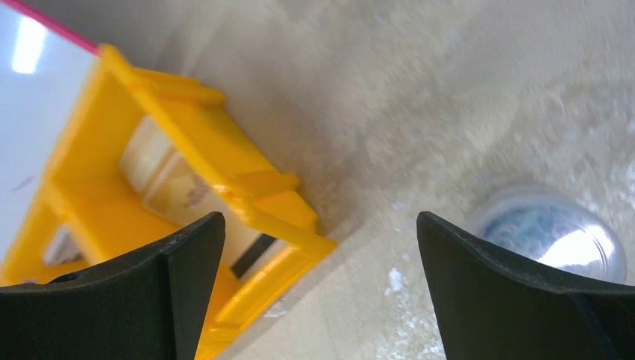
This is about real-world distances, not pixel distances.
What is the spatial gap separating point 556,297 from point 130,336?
0.093m

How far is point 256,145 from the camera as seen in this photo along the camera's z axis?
0.249 meters

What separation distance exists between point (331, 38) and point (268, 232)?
0.134m

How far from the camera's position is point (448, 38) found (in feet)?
0.620

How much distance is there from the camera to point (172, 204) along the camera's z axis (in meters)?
0.258

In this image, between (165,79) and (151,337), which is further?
(165,79)

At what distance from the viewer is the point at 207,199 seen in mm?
258

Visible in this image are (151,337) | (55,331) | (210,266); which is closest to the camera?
(55,331)

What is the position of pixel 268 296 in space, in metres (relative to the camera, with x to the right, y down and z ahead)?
(-0.038, 0.076, 0.222)

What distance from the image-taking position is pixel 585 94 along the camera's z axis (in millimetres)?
168

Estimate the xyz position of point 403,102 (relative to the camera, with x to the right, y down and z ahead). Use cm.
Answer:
(5.0, -5.2, 20.4)

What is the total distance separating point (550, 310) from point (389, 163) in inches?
6.09

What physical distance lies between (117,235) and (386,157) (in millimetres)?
196

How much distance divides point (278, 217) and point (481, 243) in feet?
0.375

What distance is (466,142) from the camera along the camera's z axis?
193 millimetres

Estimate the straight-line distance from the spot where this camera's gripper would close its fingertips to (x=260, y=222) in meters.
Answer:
0.040

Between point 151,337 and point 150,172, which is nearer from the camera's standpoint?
point 151,337

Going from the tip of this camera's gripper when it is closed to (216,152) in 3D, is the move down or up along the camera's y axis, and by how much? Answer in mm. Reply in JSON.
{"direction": "up", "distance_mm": 35}

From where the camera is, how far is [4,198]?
288 millimetres

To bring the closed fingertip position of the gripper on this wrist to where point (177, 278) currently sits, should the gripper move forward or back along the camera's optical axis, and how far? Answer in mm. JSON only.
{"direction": "back", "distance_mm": 48}

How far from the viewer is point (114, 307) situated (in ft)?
0.234

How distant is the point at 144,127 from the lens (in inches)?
9.61

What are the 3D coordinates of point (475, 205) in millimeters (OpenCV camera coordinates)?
(92, 12, 196)

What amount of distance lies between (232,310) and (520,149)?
20.8cm

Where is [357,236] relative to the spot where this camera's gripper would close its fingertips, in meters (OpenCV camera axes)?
(0.025, 0.021, 0.079)

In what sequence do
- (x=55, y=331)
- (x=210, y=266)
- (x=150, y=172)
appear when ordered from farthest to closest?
(x=150, y=172) → (x=210, y=266) → (x=55, y=331)
